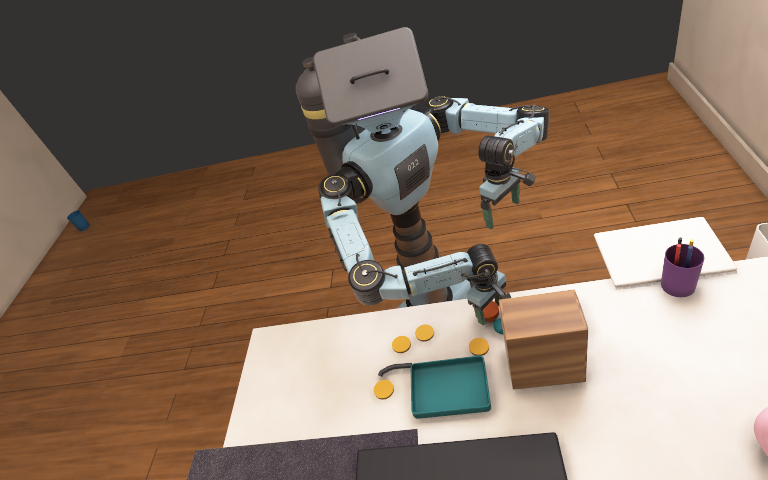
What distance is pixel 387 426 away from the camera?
1.318m

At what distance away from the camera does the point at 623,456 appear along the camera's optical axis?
113.2cm

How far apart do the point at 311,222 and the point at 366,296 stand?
205.5cm

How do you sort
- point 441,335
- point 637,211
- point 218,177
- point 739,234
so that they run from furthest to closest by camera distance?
point 218,177
point 637,211
point 739,234
point 441,335

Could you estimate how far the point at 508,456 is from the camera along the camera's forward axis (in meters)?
1.164

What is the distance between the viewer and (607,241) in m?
1.563

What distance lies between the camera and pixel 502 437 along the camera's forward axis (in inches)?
47.21

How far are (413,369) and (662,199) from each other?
199.5 centimetres

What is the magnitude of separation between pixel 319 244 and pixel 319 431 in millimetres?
1848

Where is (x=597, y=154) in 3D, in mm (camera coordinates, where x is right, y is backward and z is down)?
(1297, -3103, -519)

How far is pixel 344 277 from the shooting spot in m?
2.867

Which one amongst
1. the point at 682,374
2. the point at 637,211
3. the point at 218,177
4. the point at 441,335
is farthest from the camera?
the point at 218,177

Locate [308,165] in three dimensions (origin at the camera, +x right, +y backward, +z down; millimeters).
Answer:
(-563, -3810, -556)

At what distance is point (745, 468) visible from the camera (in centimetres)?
105.9

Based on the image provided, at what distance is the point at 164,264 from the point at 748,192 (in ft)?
11.188

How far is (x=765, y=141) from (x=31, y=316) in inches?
171.39

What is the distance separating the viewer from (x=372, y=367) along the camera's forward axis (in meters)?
1.458

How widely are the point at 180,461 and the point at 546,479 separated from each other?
1.784 m

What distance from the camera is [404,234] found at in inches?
71.58

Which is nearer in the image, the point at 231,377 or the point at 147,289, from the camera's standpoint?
the point at 231,377

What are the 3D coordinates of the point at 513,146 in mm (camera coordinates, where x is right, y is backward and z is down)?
(327, -1291, -236)

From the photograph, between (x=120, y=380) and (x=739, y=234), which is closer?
(x=739, y=234)
